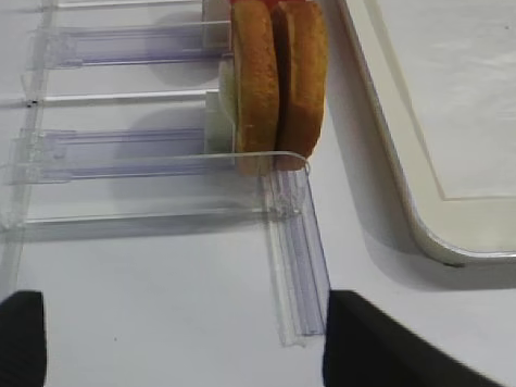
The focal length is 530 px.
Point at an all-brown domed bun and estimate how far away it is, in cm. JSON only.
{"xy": [297, 20], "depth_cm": 27.6}
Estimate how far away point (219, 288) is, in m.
0.30
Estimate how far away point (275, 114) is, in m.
0.27
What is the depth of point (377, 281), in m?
0.30
